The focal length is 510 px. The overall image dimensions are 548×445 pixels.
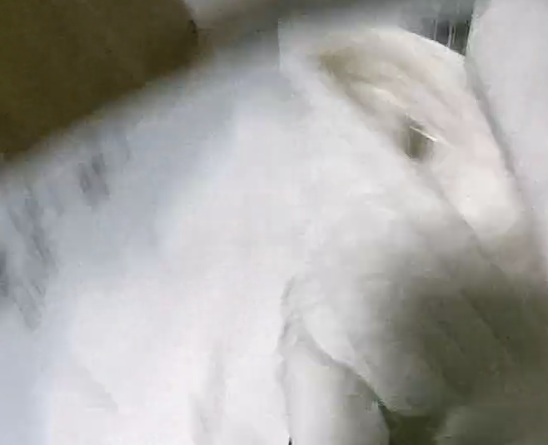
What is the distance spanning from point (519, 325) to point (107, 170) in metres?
0.441

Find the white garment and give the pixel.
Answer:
(414, 267)

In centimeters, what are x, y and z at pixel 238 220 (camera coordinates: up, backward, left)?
(0.1, -32.6, 2.2)

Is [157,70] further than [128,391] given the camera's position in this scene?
Yes

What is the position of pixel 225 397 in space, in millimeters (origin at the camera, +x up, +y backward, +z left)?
(-81, -231, 24)

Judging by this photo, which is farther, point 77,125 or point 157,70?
point 157,70

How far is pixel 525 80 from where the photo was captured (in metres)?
0.275

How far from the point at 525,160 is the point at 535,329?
104mm

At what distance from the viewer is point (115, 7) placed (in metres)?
1.198

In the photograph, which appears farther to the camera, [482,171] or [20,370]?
[20,370]

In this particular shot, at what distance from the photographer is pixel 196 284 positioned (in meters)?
0.307

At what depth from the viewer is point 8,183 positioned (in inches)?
27.23

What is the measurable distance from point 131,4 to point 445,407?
1384 mm

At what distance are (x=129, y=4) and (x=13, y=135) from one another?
0.657 meters

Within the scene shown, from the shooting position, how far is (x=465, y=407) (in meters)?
0.154

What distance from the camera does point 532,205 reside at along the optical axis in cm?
21.6

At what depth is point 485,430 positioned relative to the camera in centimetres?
14.8

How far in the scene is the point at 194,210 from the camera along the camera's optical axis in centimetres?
36.7
